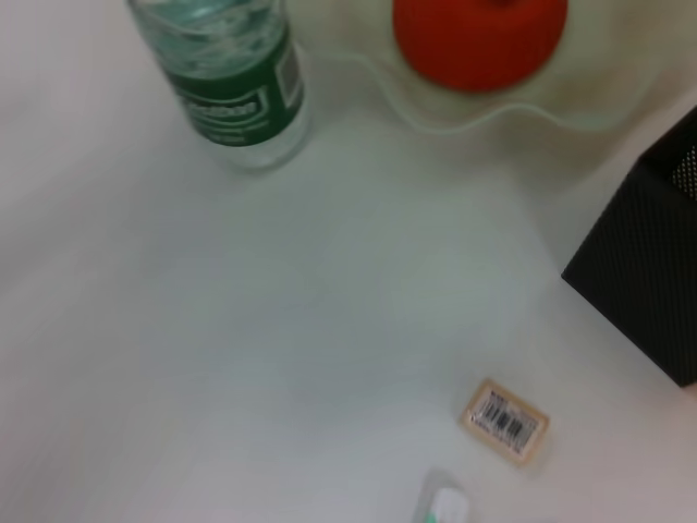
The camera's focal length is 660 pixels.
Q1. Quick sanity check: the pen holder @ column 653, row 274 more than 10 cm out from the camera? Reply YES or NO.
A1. YES.

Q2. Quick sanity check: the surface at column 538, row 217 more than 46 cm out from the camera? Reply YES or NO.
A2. NO.

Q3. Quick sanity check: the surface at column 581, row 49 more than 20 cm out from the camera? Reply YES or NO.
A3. YES.

